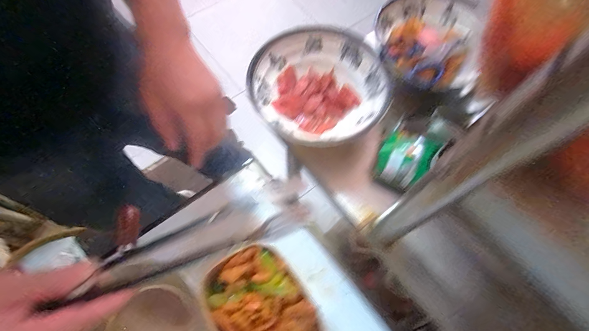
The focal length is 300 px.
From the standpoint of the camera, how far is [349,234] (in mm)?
464

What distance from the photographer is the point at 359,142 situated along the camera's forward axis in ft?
1.686

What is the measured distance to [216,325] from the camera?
37.1cm

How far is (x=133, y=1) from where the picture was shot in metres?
0.313

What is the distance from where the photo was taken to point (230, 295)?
1.248 feet

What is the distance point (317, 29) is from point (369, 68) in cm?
10.6

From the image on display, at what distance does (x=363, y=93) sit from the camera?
469 mm

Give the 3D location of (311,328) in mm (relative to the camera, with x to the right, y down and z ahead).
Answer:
(22, 205, 372)

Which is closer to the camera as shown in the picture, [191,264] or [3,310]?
[3,310]

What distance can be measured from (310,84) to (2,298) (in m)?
0.425

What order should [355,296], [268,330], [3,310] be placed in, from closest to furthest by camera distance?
[3,310], [268,330], [355,296]

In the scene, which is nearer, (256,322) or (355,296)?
(256,322)

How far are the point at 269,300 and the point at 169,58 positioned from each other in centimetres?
31.4

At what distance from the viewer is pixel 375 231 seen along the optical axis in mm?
407

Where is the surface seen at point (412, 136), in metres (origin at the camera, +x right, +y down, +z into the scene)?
(0.178, -0.045, 0.447)

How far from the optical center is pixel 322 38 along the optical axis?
1.585 feet

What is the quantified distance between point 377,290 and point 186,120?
361 millimetres

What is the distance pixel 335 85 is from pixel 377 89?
7.1cm

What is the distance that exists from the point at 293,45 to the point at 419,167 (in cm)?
27.2

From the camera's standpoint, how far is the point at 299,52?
47.9cm

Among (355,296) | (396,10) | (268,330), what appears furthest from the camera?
(396,10)

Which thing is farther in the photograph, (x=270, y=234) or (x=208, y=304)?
(x=270, y=234)

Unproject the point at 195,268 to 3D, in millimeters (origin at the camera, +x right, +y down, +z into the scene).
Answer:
(-135, 139, 400)
